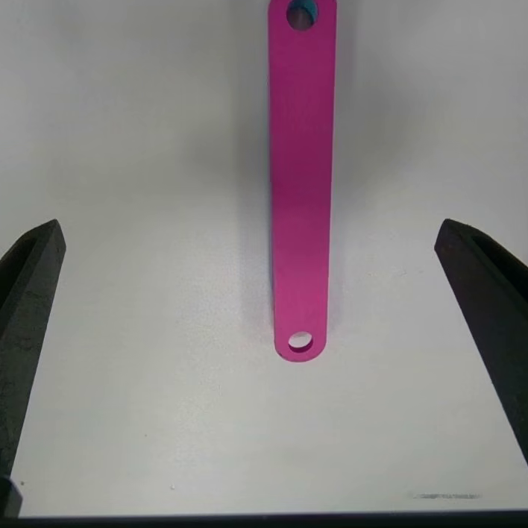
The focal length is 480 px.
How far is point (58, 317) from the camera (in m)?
0.187
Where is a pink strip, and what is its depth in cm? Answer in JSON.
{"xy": [300, 48], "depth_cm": 14.3}
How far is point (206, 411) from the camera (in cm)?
20.9
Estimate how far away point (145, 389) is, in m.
0.203
